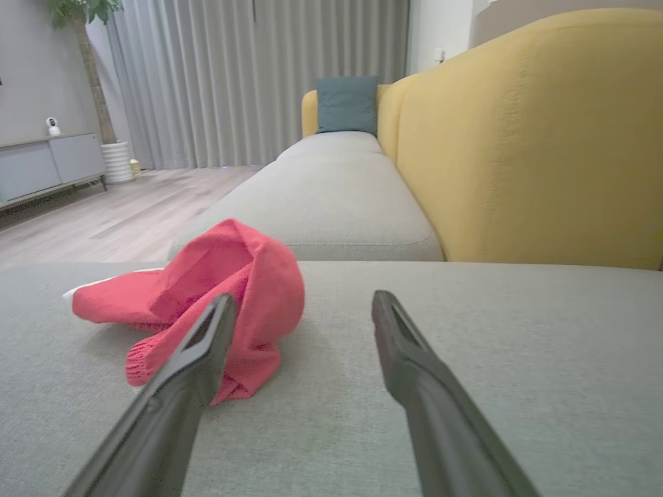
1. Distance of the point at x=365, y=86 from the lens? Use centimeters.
266.7 cm
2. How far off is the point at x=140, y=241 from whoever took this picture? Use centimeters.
165.5 cm
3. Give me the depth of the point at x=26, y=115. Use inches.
95.8 in
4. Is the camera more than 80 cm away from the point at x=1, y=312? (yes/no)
no
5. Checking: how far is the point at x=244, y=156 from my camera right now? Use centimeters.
377.0 cm
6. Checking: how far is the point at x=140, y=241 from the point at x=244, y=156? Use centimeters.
232.9 cm
